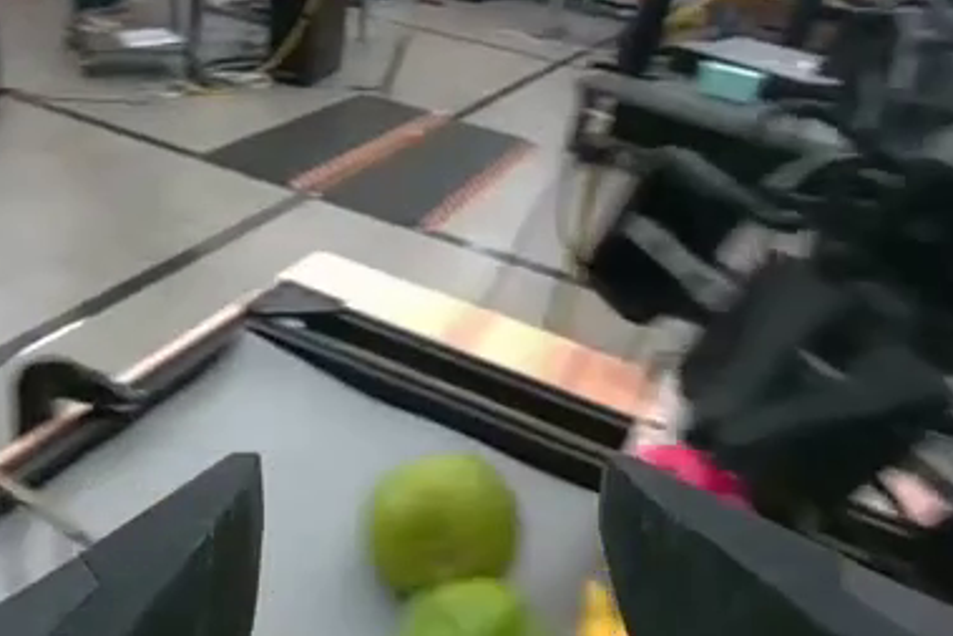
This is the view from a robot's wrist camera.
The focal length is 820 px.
Input: Does the green pear lie closer than 20 centimetres to the tips of the claw?
Output: no
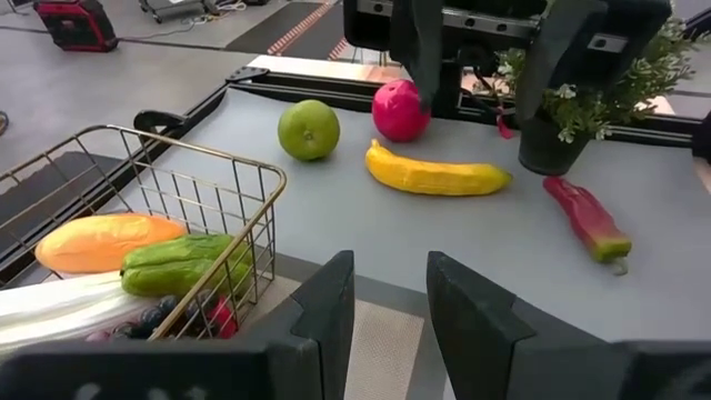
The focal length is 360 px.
Input: Does the red apple lie closer than 80 centimetres to the tips of the claw?
Output: yes
